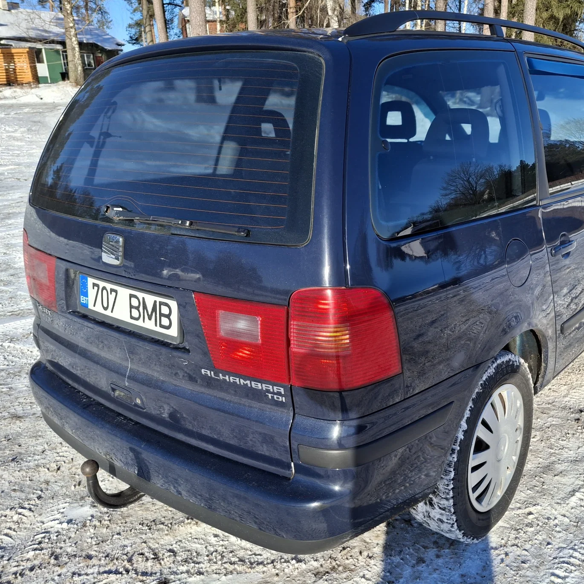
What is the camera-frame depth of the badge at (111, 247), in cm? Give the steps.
Edges: (113, 233), (113, 265)
Physical span parallel to the image plane ≈ 9.1 cm
Apparent span = 265 − 233 = 32 px
Focal length ≈ 590 px
Distance from the camera = focal length × physical span ÷ apparent span = 590 × 9.1 ÷ 32 = 167.8 cm
